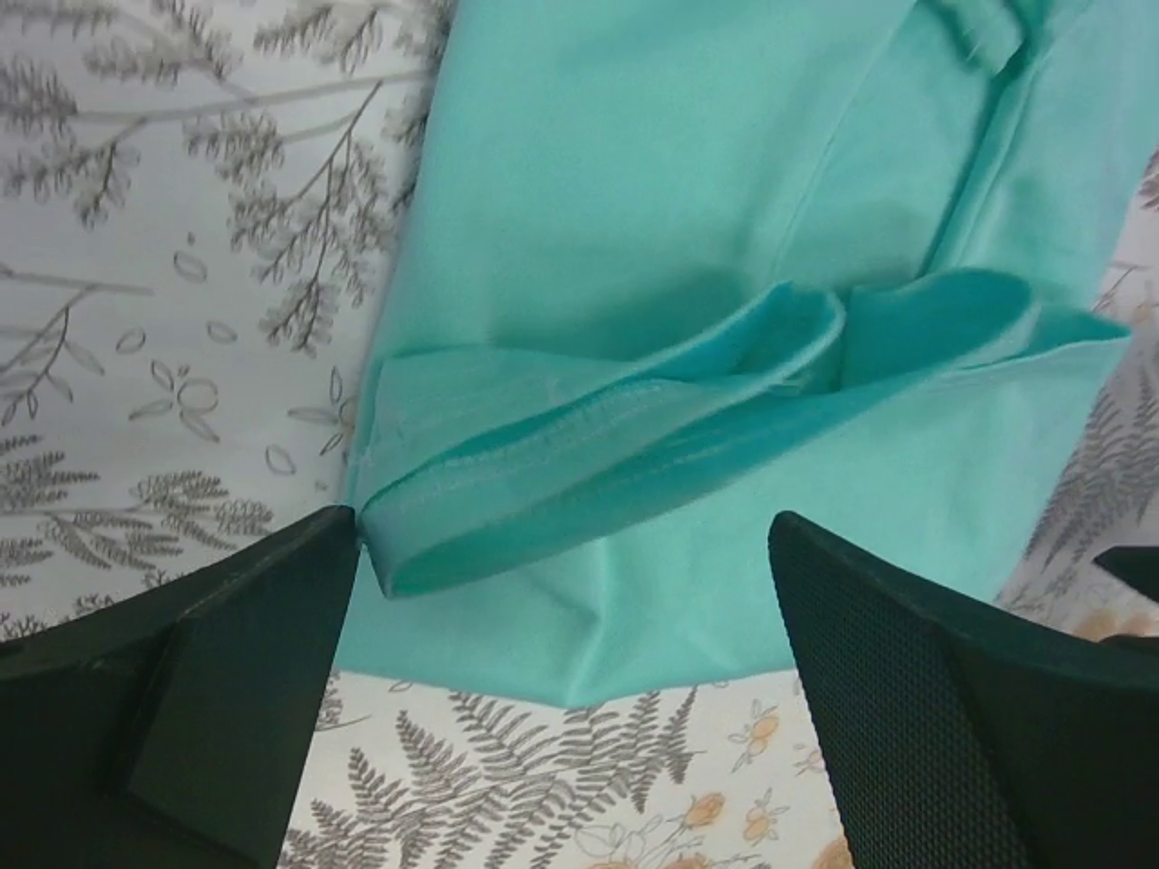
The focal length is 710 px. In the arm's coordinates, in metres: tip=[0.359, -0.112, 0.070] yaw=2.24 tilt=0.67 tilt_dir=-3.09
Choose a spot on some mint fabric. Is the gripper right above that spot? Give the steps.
Mint fabric: at (747, 261)
Spot straight below the gripper: (529, 497)
Offset right in the picture: about 0.080 m
Offset up in the picture: about 0.048 m
Picture right, in the arm's axes = (cos(yaw), sin(yaw)) = (cos(2.24), sin(2.24)) = (-0.620, 0.784)
Picture up, in the arm's axes = (-sin(yaw), cos(yaw)) = (-0.784, -0.620)
Move = offset right * picture right + offset up * picture up = 0.080 * (-0.620, 0.784) + 0.048 * (-0.784, -0.620) = (-0.087, 0.033) m
New position = tip + move = (0.359, -0.112) + (-0.087, 0.033) = (0.272, -0.079) m
Distance to move = sqrt((-0.087)^2 + 0.033^2) = 0.093 m
Lined up (within 0.02 m)? 0.093 >= 0.02, so no
